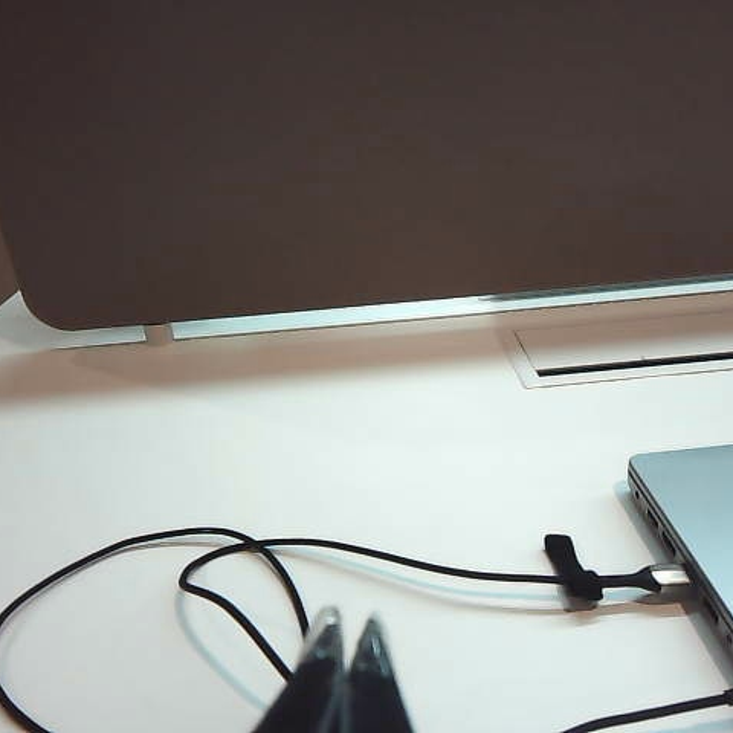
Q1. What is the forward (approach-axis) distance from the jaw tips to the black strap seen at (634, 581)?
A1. 16.4 centimetres

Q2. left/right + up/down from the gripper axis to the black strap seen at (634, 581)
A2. Right by 10.5 centimetres / down by 15.6 centimetres

